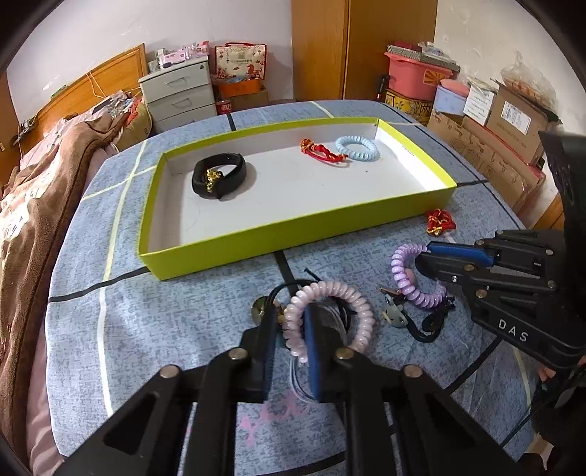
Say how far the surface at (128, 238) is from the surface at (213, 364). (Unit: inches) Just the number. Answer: 6.8
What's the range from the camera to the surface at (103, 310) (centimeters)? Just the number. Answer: 13.1
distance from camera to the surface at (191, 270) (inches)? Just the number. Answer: 5.9
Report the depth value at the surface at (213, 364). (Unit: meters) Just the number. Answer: 0.070
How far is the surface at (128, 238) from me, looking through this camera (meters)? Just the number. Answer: 0.175
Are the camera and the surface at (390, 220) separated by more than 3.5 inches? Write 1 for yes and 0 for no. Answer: 1
